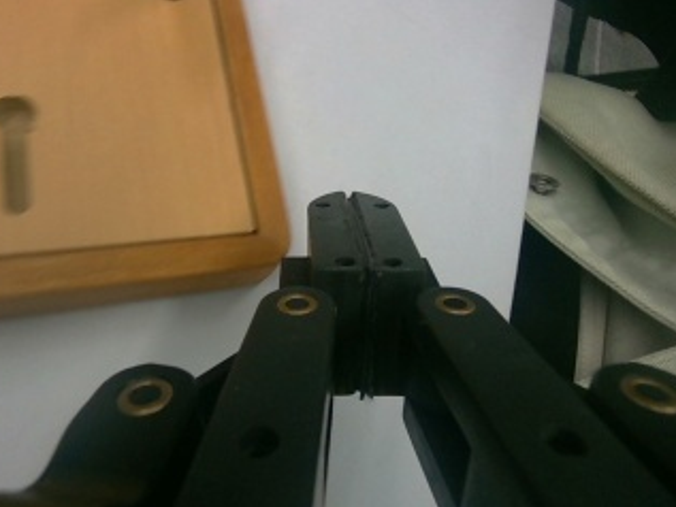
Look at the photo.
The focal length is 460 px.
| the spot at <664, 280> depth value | 21.2 centimeters |
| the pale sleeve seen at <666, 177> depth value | 23.1 centimeters |
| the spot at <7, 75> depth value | 11.2 centimeters |
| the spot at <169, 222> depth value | 11.4 centimeters |
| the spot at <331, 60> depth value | 17.5 centimeters |
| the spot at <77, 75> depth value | 11.9 centimeters |
